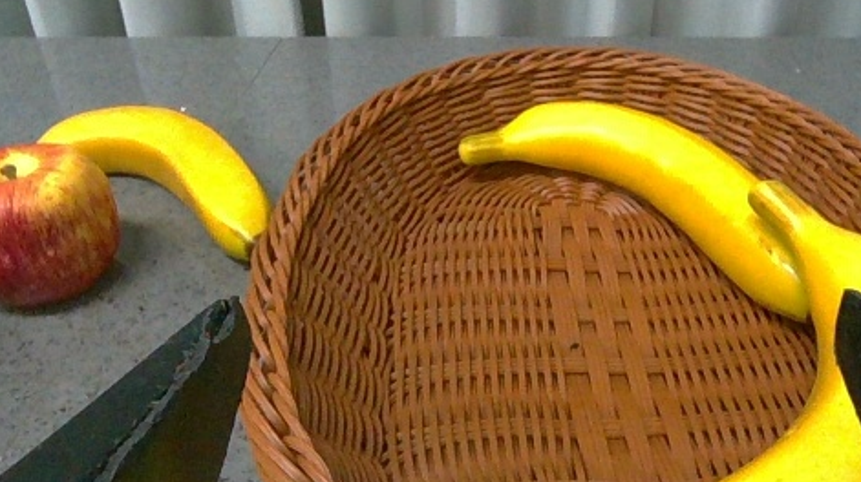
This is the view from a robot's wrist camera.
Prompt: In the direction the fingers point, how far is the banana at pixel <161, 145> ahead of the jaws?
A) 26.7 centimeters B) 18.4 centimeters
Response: A

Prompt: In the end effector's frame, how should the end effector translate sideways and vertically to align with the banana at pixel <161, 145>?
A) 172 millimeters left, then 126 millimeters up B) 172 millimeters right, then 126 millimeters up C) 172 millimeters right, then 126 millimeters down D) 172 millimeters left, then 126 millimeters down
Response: D

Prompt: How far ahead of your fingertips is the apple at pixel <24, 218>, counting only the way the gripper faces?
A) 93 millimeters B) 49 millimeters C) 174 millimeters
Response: C

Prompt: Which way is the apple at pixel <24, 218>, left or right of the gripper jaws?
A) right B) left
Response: B

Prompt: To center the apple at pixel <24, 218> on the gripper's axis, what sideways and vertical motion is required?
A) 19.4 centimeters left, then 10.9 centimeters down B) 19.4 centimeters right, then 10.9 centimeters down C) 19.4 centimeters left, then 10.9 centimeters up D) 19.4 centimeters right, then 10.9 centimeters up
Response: A

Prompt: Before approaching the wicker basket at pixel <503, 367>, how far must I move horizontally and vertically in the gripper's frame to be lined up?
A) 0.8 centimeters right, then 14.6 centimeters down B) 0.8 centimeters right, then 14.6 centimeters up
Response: A

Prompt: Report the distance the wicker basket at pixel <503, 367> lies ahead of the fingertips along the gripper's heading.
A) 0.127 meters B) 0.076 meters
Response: A

